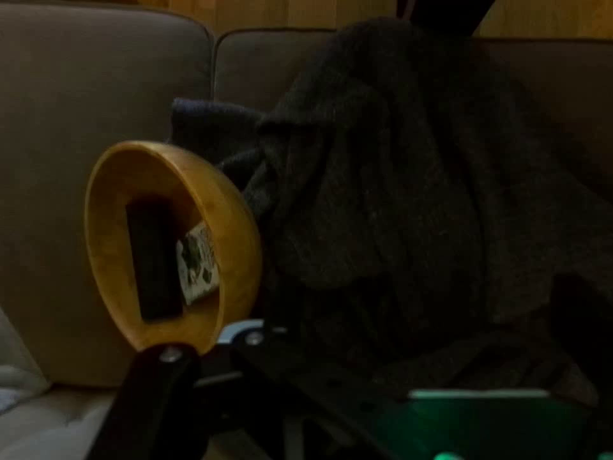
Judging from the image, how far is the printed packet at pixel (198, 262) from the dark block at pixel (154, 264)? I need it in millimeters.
62
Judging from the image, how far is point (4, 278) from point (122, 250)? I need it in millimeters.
218
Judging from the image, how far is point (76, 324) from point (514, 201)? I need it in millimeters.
656
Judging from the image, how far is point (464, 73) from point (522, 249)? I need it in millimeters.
245
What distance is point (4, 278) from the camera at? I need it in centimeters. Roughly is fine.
75
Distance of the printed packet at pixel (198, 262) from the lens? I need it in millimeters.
645
